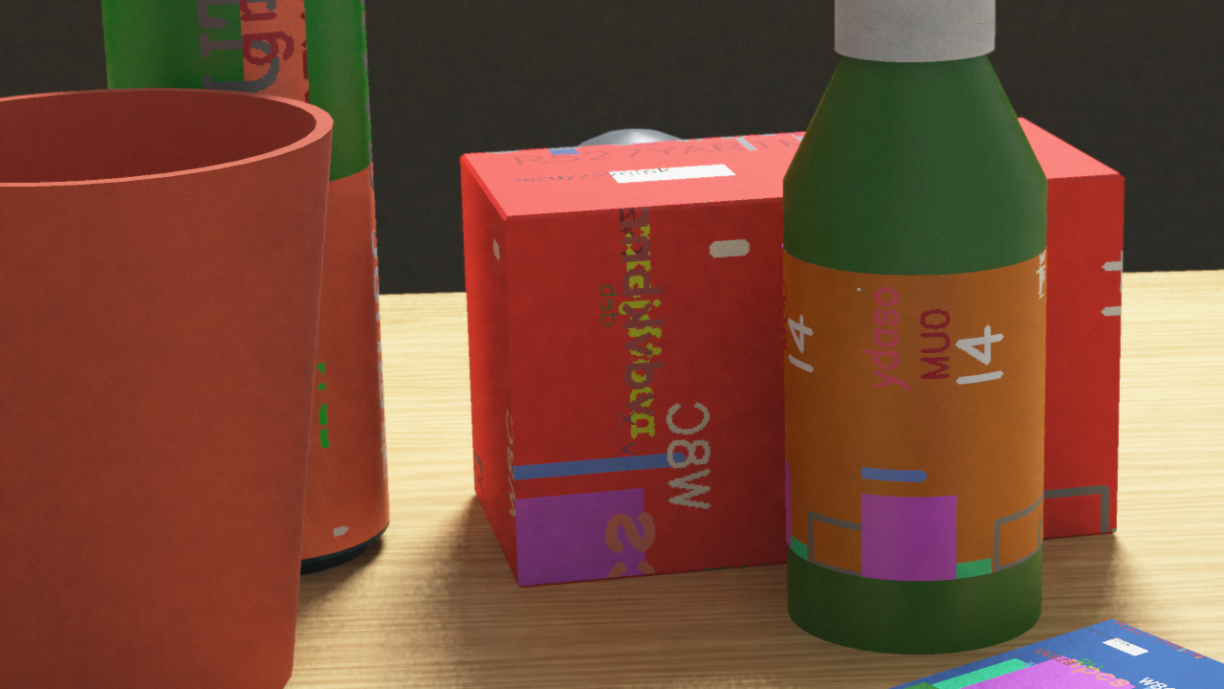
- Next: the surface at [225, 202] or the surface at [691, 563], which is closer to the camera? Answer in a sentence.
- It looks like the surface at [225, 202] is nearer.
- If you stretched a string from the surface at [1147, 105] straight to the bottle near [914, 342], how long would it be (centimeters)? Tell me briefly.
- Approximately 52.6cm.
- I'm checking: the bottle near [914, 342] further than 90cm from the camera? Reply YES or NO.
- NO
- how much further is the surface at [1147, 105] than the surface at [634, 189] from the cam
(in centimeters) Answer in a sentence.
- The gap is 44.5cm.
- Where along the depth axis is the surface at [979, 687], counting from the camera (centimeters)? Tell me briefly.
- 46.0cm.
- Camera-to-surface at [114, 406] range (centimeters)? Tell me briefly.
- Roughly 49.3cm from the viewpoint.
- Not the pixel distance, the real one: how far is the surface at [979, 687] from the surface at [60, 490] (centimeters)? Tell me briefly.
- Just about 16.2cm.
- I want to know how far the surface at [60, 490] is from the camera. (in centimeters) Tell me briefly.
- Around 49.8cm.
